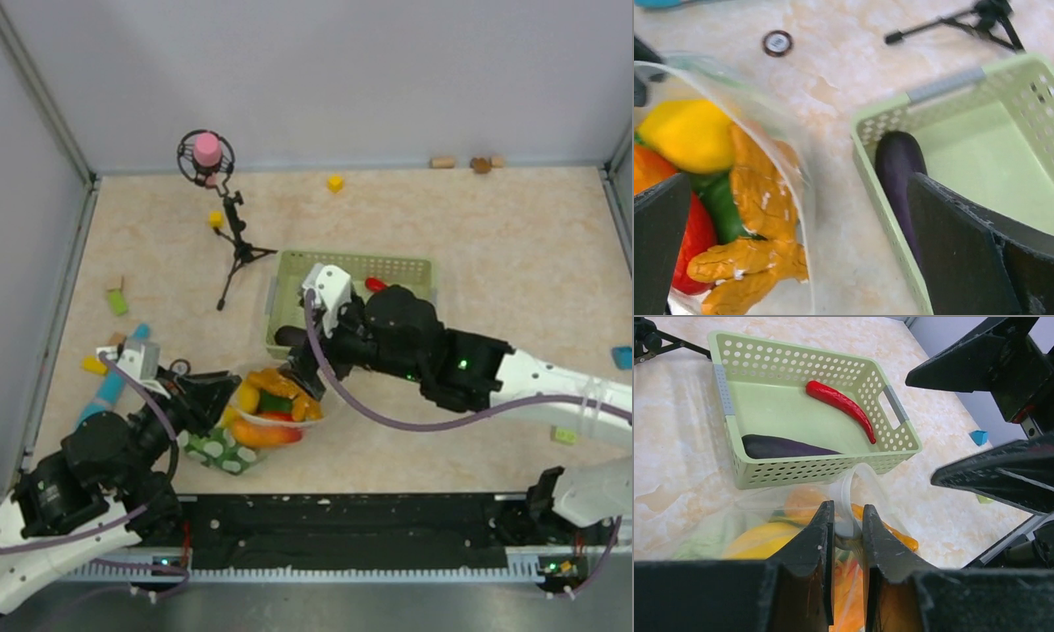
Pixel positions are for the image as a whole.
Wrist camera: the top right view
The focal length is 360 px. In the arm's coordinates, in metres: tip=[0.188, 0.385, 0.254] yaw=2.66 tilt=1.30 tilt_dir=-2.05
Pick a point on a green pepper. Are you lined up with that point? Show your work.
Green pepper: at (721, 207)
Going straight down, the gripper lands at: (800, 224)
Gap right in the image ≈ -0.055 m
Gap up in the image ≈ 0.013 m
Image right, in the arm's axes = (cos(yaw), sin(yaw)) = (cos(2.66), sin(2.66)) = (-0.886, 0.463)
Image up, in the arm's axes = (-sin(yaw), cos(yaw)) = (-0.463, -0.886)
Move = gap right × image right + gap up × image up = -0.055 × (-0.886, 0.463) + 0.013 × (-0.463, -0.886) = (0.043, -0.037) m
Goal = tip + move = (0.188, 0.385) + (0.043, -0.037) = (0.231, 0.348) m
Length of the move = √(0.043² + (-0.037)²) = 0.057 m
Lined up (within 0.02 m)? 0.057 ≥ 0.02, so no
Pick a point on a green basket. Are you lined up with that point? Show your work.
Green basket: at (946, 82)
Going straight down, the gripper lands at: (800, 224)
Gap right in the image ≈ 0.136 m
Gap up in the image ≈ 0.139 m
Image right, in the arm's axes = (cos(yaw), sin(yaw)) = (cos(2.66), sin(2.66)) = (-0.886, 0.463)
Image up, in the arm's axes = (-sin(yaw), cos(yaw)) = (-0.463, -0.886)
Move = gap right × image right + gap up × image up = 0.136 × (-0.886, 0.463) + 0.139 × (-0.463, -0.886) = (-0.185, -0.060) m
Goal = tip + move = (0.188, 0.385) + (-0.185, -0.060) = (0.003, 0.325) m
Length of the move = √((-0.185)² + (-0.060)²) = 0.194 m
Lined up (within 0.02 m)? 0.194 ≥ 0.02, so no
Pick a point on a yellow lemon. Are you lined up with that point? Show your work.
Yellow lemon: at (689, 132)
Going straight down, the gripper lands at: (800, 224)
Gap right in the image ≈ -0.073 m
Gap up in the image ≈ 0.052 m
Image right, in the arm's axes = (cos(yaw), sin(yaw)) = (cos(2.66), sin(2.66)) = (-0.886, 0.463)
Image up, in the arm's axes = (-sin(yaw), cos(yaw)) = (-0.463, -0.886)
Move = gap right × image right + gap up × image up = -0.073 × (-0.886, 0.463) + 0.052 × (-0.463, -0.886) = (0.041, -0.080) m
Goal = tip + move = (0.188, 0.385) + (0.041, -0.080) = (0.229, 0.305) m
Length of the move = √(0.041² + (-0.080)²) = 0.090 m
Lined up (within 0.02 m)? 0.090 ≥ 0.02, so no
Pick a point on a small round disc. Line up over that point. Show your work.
Small round disc: at (776, 42)
Going straight down, the gripper lands at: (800, 224)
Gap right in the image ≈ -0.033 m
Gap up in the image ≈ 0.248 m
Image right, in the arm's axes = (cos(yaw), sin(yaw)) = (cos(2.66), sin(2.66)) = (-0.886, 0.463)
Image up, in the arm's axes = (-sin(yaw), cos(yaw)) = (-0.463, -0.886)
Move = gap right × image right + gap up × image up = -0.033 × (-0.886, 0.463) + 0.248 × (-0.463, -0.886) = (-0.086, -0.235) m
Goal = tip + move = (0.188, 0.385) + (-0.086, -0.235) = (0.102, 0.150) m
Length of the move = √((-0.086)² + (-0.235)²) = 0.250 m
Already lined up (within 0.02 m)? 0.250 ≥ 0.02, so no
